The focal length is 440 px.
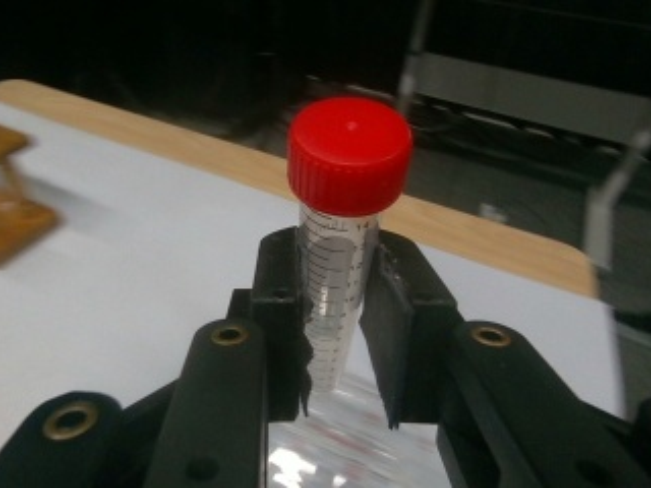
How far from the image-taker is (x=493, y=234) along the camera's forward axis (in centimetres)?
45.1

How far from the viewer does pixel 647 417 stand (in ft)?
0.195

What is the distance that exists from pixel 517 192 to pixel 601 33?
0.631m

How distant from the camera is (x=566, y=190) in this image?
1.699 meters

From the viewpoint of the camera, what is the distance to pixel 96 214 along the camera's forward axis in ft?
1.255

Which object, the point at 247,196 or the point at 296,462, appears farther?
the point at 247,196

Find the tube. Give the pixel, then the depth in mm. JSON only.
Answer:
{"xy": [338, 275], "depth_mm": 80}

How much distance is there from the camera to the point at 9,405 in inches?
9.62

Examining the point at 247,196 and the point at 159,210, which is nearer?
the point at 159,210

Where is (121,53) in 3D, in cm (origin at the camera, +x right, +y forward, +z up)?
(-69.2, 143.7, 64.4)

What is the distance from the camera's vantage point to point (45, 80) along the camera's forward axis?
4.250 ft

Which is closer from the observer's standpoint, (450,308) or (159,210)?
(450,308)

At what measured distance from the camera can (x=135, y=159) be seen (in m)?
0.458

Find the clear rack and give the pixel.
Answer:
(338, 448)

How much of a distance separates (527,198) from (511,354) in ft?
5.648

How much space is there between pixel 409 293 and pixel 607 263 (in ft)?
4.905

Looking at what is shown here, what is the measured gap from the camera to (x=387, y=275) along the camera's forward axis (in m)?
0.084

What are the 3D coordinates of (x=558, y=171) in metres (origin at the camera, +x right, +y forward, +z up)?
(0.905, 1.799, 0.283)

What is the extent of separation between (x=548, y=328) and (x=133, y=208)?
0.358m
